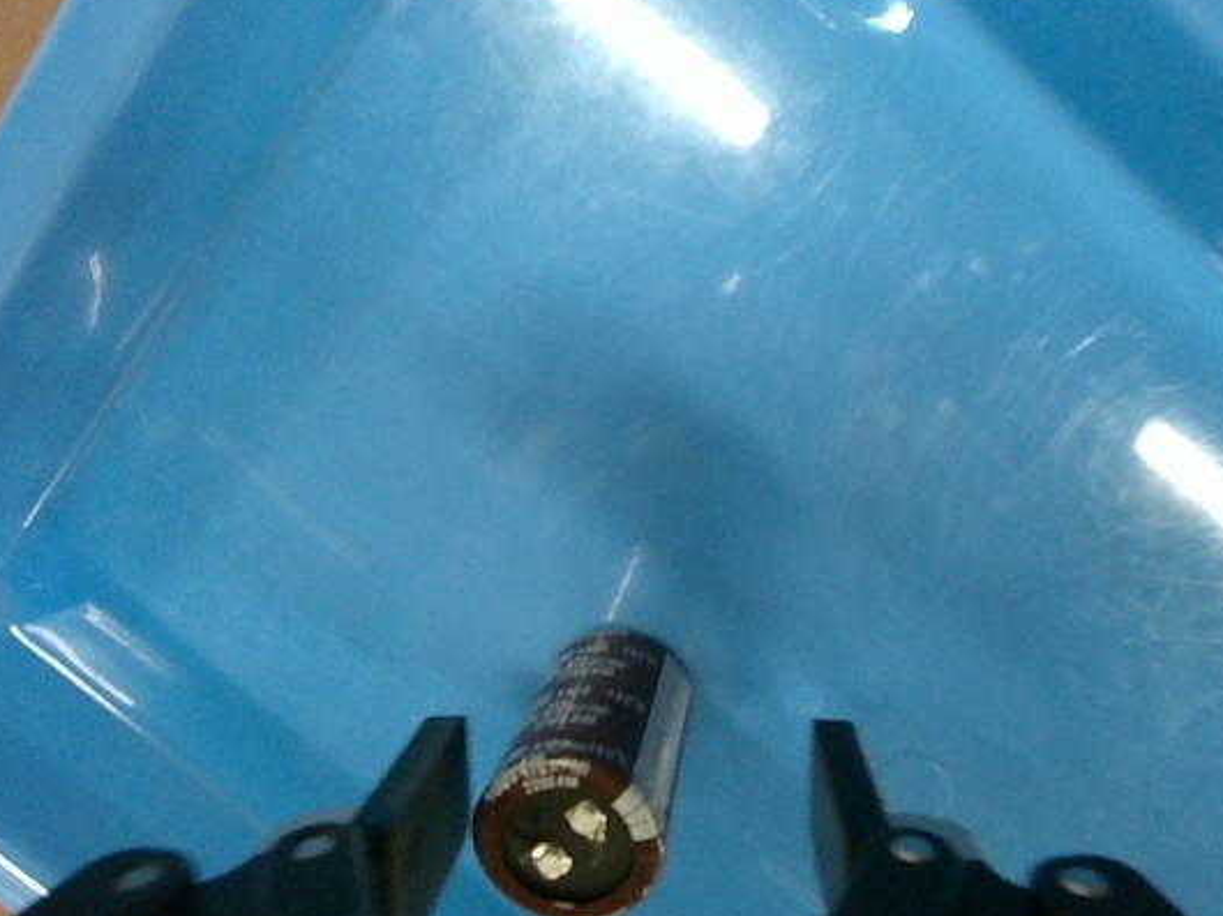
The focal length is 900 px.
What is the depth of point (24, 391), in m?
0.158
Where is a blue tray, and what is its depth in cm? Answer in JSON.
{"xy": [986, 354], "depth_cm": 15.7}
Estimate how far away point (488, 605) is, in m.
0.179
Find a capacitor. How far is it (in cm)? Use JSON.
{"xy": [596, 774], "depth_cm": 13.6}
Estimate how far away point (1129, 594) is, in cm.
16.6
